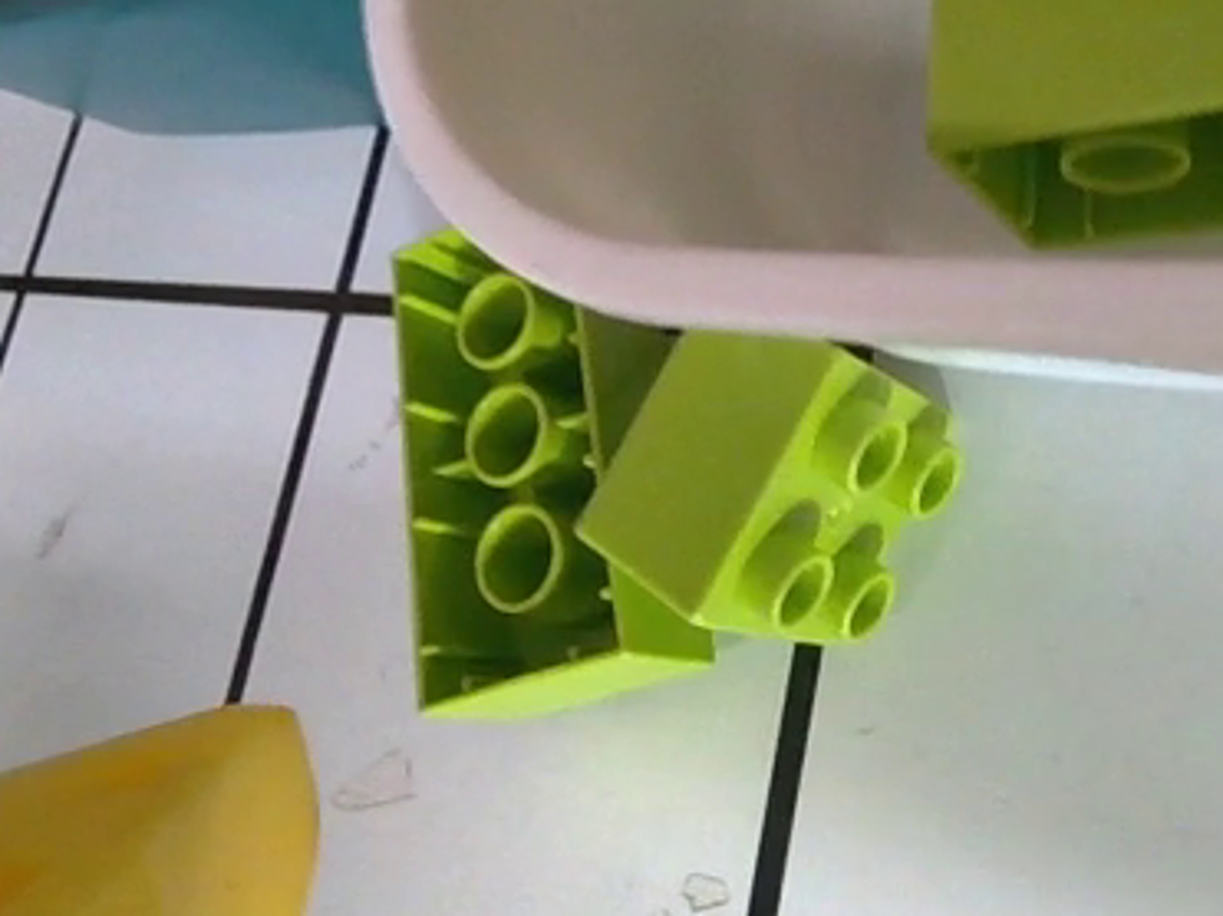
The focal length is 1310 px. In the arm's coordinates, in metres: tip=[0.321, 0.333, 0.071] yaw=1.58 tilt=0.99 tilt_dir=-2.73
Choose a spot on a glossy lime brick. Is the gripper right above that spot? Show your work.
Glossy lime brick: at (759, 492)
Where the gripper would land: (1046, 796)
Gap right in the picture ≈ -0.016 m
Gap up in the picture ≈ 0.028 m
Picture right, in the arm's axes = (cos(yaw), sin(yaw)) = (cos(1.58), sin(1.58)) = (-0.009, 1.000)
Picture up, in the arm's axes = (-sin(yaw), cos(yaw)) = (-1.000, -0.009)
Move = gap right × picture right + gap up × picture up = -0.016 × (-0.009, 1.000) + 0.028 × (-1.000, -0.009) = (-0.028, -0.016) m
New position = tip + move = (0.321, 0.333) + (-0.028, -0.016) = (0.293, 0.317) m
Distance to move = √((-0.028)² + (-0.016)²) = 0.032 m
Lined up (within 0.02 m)? 0.032 ≥ 0.02, so no
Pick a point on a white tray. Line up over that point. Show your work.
White tray: at (651, 44)
Where the gripper would land: (1046, 796)
Gap right in the picture ≈ -0.030 m
Gap up in the picture ≈ 0.088 m
Picture right, in the arm's axes = (cos(yaw), sin(yaw)) = (cos(1.58), sin(1.58)) = (-0.009, 1.000)
Picture up, in the arm's axes = (-sin(yaw), cos(yaw)) = (-1.000, -0.009)
Move = gap right × picture right + gap up × picture up = -0.030 × (-0.009, 1.000) + 0.088 × (-1.000, -0.009) = (-0.088, -0.031) m
New position = tip + move = (0.321, 0.333) + (-0.088, -0.031) = (0.233, 0.302) m
Distance to move = √((-0.088)² + (-0.031)²) = 0.093 m
Lined up before moving (within 0.02 m)? 0.093 ≥ 0.02, so no
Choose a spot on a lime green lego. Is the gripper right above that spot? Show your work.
Lime green lego: at (1119, 87)
Where the gripper would land: (1046, 796)
Gap right in the picture ≈ 0.027 m
Gap up in the picture ≈ 0.060 m
Picture right, in the arm's axes = (cos(yaw), sin(yaw)) = (cos(1.58), sin(1.58)) = (-0.009, 1.000)
Picture up, in the arm's axes = (-sin(yaw), cos(yaw)) = (-1.000, -0.009)
Move = gap right × picture right + gap up × picture up = 0.027 × (-0.009, 1.000) + 0.060 × (-1.000, -0.009) = (-0.060, 0.026) m
New position = tip + move = (0.321, 0.333) + (-0.060, 0.026) = (0.261, 0.359) m
Distance to move = √((-0.060)² + 0.026²) = 0.065 m
Lined up (within 0.02 m)? 0.065 ≥ 0.02, so no
